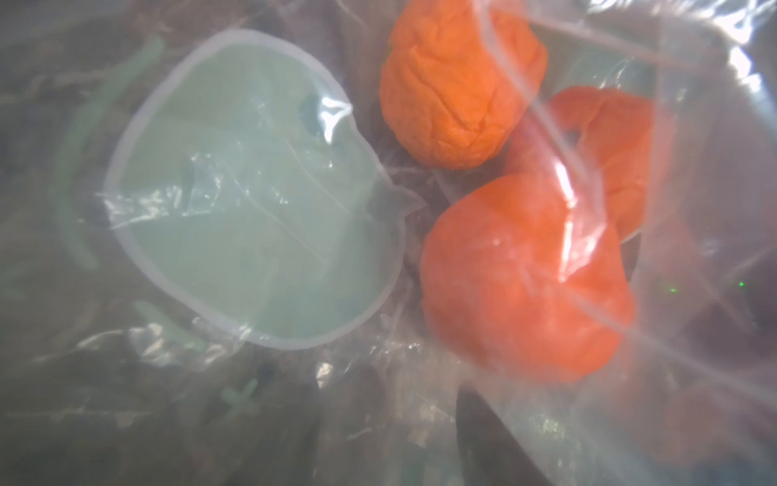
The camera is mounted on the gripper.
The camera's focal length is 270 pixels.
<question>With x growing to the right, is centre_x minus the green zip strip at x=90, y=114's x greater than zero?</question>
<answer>yes</answer>
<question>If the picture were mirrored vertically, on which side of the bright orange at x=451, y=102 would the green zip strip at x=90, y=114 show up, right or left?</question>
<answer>left</answer>
